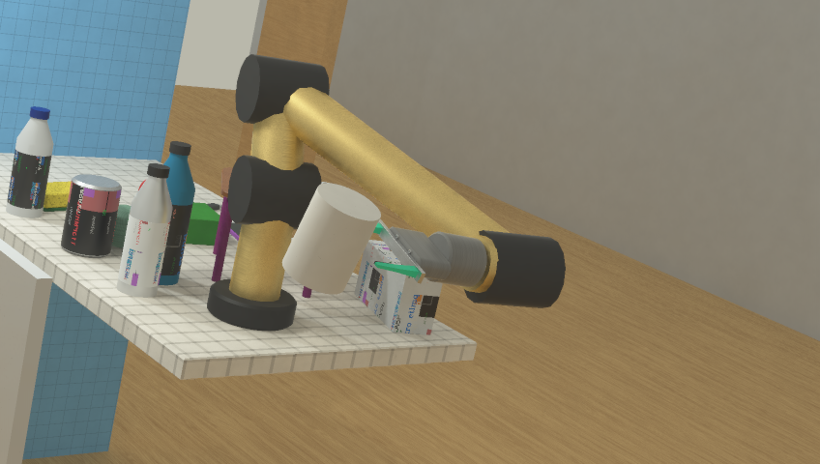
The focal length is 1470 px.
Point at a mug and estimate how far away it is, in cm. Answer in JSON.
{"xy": [331, 239], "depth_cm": 170.3}
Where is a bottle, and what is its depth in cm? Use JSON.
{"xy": [31, 166], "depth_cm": 228.7}
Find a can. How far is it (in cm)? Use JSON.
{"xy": [91, 216], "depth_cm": 215.8}
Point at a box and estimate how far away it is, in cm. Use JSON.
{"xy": [395, 293], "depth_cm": 215.5}
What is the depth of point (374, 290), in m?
2.226
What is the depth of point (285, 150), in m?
2.009
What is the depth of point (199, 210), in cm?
241.6
